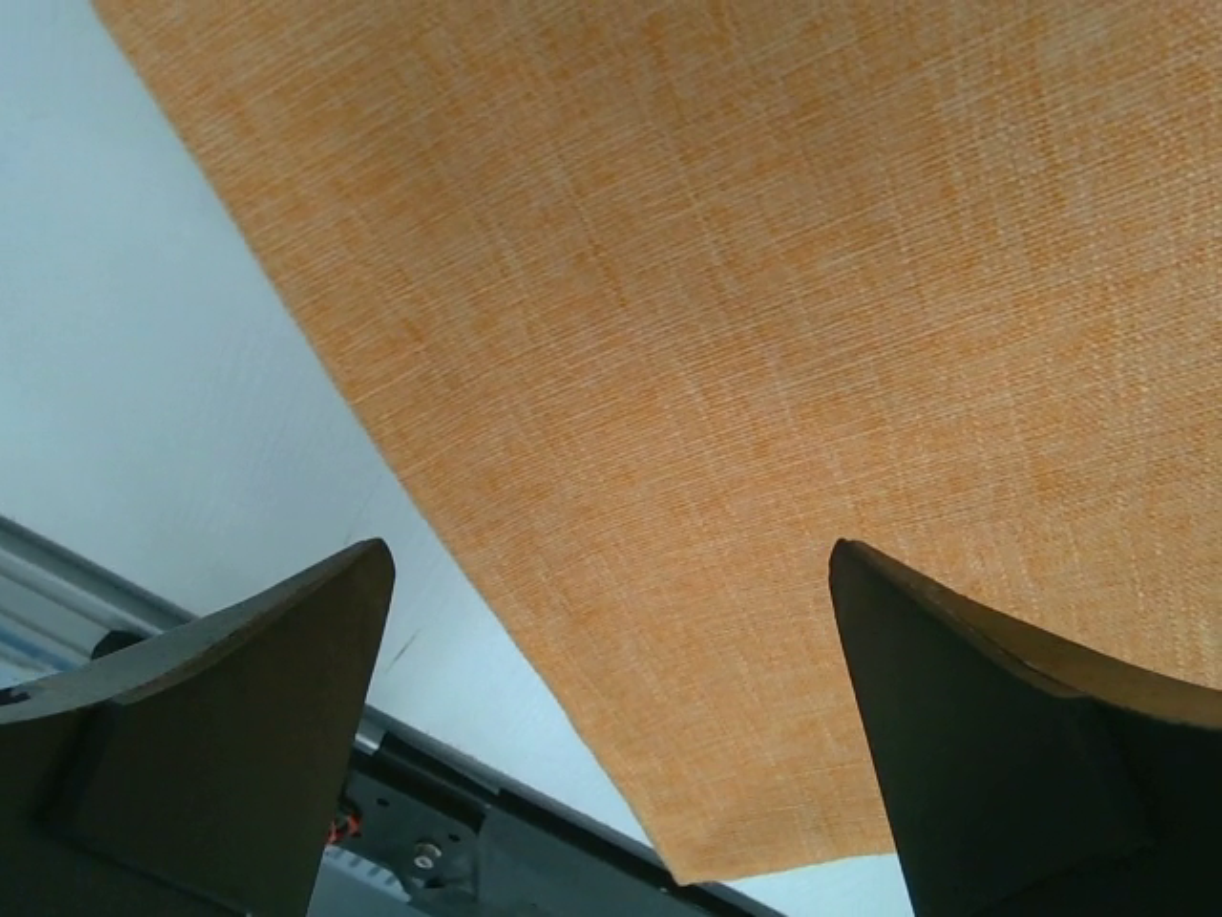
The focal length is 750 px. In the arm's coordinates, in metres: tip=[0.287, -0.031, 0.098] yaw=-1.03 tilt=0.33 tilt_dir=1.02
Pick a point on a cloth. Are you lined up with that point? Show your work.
Cloth: pixel (684, 295)
Spot straight below the gripper: (642, 382)
Gap right in the image: about 0.010 m
Gap up in the image: about 0.025 m
Image right, in the arm's axes = (cos(yaw), sin(yaw)) = (cos(-1.03), sin(-1.03)) = (0.515, -0.857)
Image up, in the arm's axes = (-sin(yaw), cos(yaw)) = (0.857, 0.515)
Move = gap right * image right + gap up * image up = 0.010 * (0.515, -0.857) + 0.025 * (0.857, 0.515) = (0.027, 0.004) m
New position = tip + move = (0.287, -0.031) + (0.027, 0.004) = (0.314, -0.027) m
Length of the move = sqrt(0.027^2 + 0.004^2) = 0.027 m
Lined up (within 0.02 m)? 0.027 >= 0.02, so no
